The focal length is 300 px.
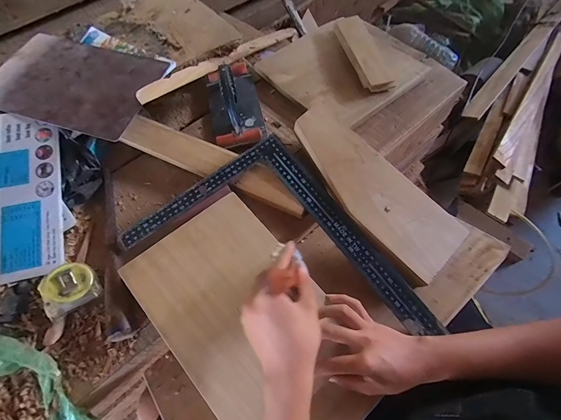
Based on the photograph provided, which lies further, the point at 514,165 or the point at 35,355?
the point at 514,165

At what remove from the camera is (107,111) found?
539 millimetres

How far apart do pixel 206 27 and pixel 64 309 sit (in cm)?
60.1

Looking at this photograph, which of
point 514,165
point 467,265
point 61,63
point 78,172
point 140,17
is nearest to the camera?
point 467,265

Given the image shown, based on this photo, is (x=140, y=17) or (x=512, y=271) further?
(x=512, y=271)

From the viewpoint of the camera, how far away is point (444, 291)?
439mm

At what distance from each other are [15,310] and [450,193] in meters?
1.217

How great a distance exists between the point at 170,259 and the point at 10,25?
35.18 inches

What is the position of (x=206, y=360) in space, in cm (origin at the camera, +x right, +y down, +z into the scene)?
(-9.1, 18.7, 36.5)

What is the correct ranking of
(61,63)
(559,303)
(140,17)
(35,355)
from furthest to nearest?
(559,303) > (140,17) > (61,63) > (35,355)

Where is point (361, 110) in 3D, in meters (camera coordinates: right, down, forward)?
(0.151, -0.184, 0.558)

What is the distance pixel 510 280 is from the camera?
986mm

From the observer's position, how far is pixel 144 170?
55.0 cm

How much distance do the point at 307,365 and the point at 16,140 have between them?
59.6cm

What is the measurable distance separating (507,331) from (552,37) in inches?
57.04

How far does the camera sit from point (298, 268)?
368 millimetres

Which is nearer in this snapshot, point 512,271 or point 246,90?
point 246,90

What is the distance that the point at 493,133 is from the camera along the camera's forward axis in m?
0.952

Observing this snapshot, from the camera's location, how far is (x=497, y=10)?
142.2 cm

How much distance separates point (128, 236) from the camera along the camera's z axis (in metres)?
0.454

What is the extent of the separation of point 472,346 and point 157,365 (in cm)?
45.2

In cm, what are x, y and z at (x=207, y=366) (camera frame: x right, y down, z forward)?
(-9.0, 19.3, 36.3)

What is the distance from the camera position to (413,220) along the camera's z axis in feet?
1.475
